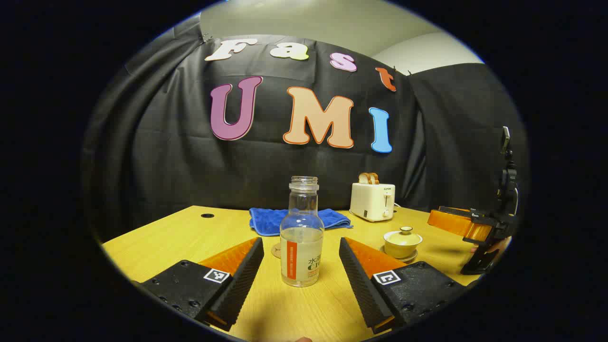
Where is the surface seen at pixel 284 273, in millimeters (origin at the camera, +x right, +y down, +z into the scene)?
(-29, 164, 177)

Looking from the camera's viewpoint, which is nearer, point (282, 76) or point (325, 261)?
point (325, 261)

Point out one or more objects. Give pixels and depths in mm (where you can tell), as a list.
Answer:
- teacup [403, 242]: 214 mm
- table [161, 242]
- coaster [277, 250]: 286 mm
- uncapped clear water bottle [301, 235]

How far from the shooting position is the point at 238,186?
23.26 inches

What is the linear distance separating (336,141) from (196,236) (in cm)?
66.6

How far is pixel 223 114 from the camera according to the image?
54.2 centimetres

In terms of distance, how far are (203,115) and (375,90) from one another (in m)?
0.93

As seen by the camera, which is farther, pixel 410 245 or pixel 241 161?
pixel 241 161

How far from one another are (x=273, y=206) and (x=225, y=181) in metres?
0.24

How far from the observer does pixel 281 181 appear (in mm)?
623

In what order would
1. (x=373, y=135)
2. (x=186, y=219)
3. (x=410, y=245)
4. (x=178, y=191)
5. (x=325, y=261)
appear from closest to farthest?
(x=410, y=245), (x=325, y=261), (x=186, y=219), (x=178, y=191), (x=373, y=135)

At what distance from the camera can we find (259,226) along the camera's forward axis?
379 mm

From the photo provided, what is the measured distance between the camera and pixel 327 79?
2.085 ft

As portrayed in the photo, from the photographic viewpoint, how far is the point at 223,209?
1.929 ft

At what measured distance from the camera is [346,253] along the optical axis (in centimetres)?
11.4

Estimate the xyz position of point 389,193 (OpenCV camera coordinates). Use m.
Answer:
(0.317, 0.079, 0.501)

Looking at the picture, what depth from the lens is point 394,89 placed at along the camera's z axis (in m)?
0.71

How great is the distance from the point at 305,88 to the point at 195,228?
0.77 m
